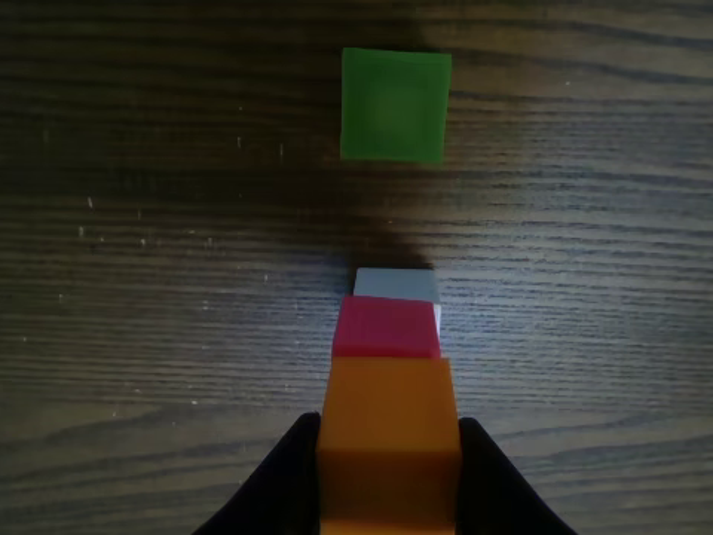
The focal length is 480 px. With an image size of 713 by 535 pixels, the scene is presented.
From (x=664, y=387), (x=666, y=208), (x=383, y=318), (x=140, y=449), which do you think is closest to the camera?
(x=383, y=318)

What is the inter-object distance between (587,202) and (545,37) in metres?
0.051

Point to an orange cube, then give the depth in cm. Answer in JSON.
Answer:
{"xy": [391, 400], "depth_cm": 9.1}

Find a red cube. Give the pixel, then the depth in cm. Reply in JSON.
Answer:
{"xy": [388, 327], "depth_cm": 12.0}

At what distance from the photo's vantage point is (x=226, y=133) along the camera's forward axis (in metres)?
0.148

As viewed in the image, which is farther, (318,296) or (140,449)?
(140,449)

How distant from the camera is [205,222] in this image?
0.158 metres

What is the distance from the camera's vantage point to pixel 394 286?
15.1 centimetres

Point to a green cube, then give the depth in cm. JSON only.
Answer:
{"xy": [392, 103], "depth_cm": 11.6}

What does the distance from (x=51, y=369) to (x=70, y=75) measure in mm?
106

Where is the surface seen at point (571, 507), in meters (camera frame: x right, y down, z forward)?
(0.089, 0.099, 0.193)

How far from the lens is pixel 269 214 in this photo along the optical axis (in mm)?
156

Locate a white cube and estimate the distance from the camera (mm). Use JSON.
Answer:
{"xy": [398, 283], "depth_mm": 152}

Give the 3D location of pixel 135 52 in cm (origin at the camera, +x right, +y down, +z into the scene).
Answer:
(-6.3, -6.2, 14.1)

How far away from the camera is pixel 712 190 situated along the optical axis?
143mm

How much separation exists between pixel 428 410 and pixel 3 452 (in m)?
0.197

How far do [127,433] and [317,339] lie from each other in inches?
3.47

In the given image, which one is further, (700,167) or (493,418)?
(493,418)

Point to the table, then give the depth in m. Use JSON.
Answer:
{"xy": [97, 177], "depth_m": 0.155}

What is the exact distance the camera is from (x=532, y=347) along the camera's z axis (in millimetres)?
167

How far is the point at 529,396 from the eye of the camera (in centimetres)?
17.5

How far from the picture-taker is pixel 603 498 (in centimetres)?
19.0
